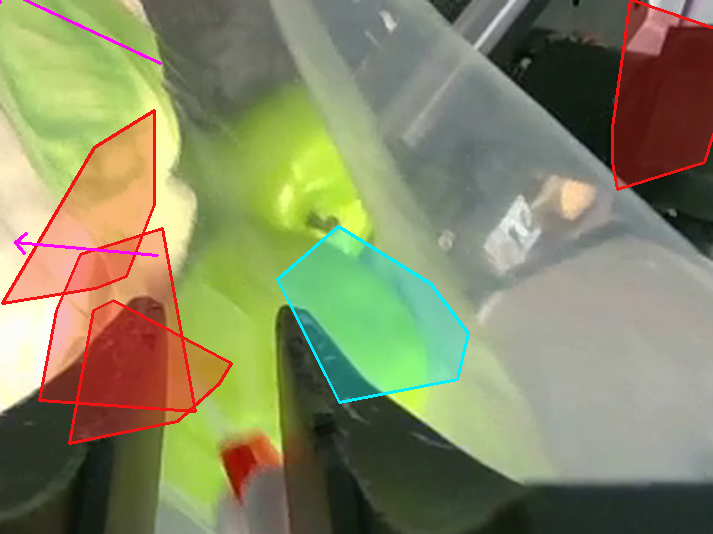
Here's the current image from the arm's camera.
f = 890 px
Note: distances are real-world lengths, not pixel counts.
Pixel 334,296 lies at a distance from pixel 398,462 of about 14.3 centimetres.
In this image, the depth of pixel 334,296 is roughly 22.5 centimetres.
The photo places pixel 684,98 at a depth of 34.6 centimetres.
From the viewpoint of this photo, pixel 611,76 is 38.7 centimetres away.
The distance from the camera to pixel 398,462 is 8.3 centimetres.
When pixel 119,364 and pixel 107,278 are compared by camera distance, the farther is pixel 107,278.
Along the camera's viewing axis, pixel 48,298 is 17.8 centimetres out.
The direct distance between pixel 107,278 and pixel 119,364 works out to 8.2 centimetres.
